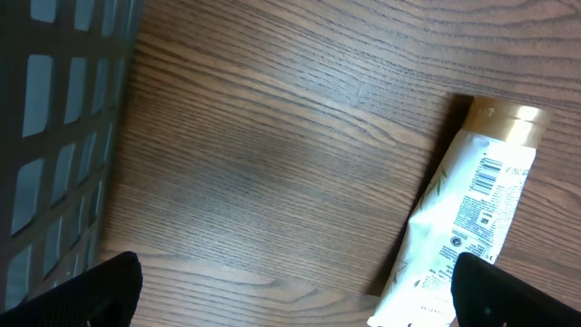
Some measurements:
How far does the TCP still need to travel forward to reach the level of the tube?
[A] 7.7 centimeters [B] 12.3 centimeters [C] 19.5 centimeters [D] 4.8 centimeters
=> B
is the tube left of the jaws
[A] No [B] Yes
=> A
